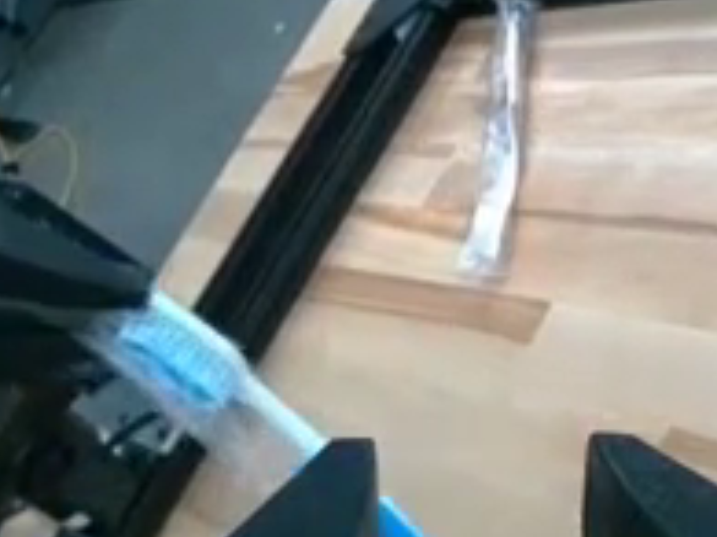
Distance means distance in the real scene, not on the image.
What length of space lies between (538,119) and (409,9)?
16.8cm

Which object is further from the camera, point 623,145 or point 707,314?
point 623,145

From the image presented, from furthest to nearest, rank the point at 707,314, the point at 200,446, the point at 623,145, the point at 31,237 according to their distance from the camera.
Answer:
the point at 200,446 > the point at 623,145 > the point at 707,314 > the point at 31,237

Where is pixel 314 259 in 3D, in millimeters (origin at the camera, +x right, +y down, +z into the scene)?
(-26, -5, 731)

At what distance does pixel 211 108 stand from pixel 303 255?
8.717 ft

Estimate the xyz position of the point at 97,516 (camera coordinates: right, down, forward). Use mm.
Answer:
(-147, 141, 679)

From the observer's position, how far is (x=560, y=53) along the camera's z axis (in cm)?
67.4

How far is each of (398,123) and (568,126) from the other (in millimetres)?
153

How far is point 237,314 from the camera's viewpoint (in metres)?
0.727

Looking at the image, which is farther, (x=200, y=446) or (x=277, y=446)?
(x=200, y=446)

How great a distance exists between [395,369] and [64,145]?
356.1 centimetres

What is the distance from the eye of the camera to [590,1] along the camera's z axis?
26.76 inches

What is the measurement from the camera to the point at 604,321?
531 millimetres

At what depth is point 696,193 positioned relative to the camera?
53.5 cm

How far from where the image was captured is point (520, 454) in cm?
52.2

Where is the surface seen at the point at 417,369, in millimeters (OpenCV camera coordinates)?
(30, 51, 606)

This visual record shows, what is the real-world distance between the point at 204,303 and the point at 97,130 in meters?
3.235

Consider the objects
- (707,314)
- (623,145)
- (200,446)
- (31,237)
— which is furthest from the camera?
(200,446)

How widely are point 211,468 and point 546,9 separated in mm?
331

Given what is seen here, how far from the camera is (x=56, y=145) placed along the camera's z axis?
4.041 meters

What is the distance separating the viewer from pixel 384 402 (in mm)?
608

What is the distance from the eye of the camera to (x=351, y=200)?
0.742 metres
